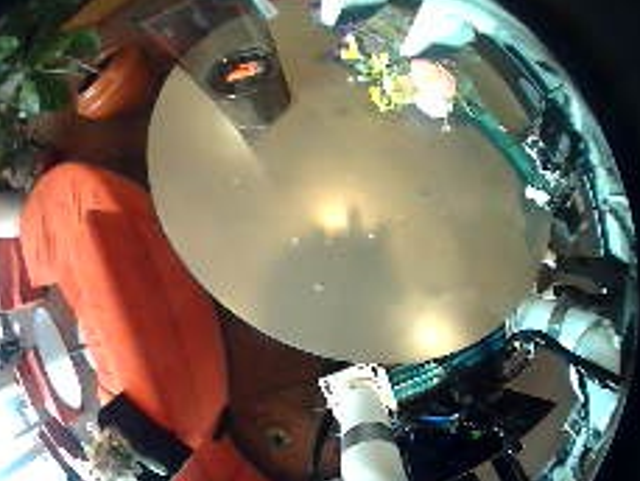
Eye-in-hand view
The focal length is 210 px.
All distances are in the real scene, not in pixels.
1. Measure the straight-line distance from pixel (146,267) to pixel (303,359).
Best guess: 869mm.
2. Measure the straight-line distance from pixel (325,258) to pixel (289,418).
Best guess: 1186mm.
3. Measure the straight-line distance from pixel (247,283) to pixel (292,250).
Best guess: 95mm.
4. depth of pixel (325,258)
Looks like 334mm.
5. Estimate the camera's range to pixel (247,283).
Close to 331mm.
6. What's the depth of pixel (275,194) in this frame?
Looks like 340mm.
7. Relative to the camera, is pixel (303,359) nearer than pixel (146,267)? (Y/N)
N
